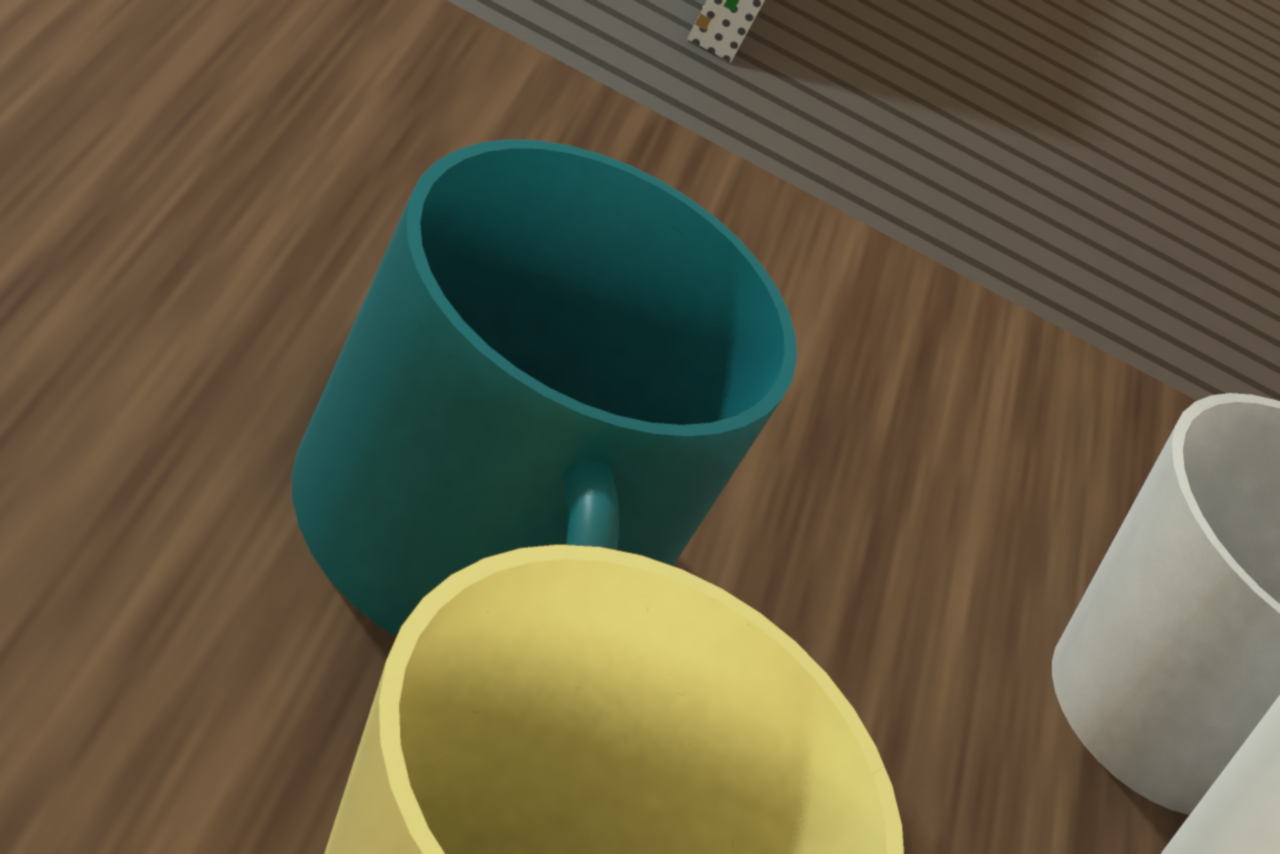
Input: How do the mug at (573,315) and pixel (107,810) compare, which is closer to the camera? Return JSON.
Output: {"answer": "pixel (107,810)"}
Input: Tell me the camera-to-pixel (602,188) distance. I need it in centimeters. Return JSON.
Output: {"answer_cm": 46}
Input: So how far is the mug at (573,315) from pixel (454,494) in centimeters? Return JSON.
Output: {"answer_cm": 9}
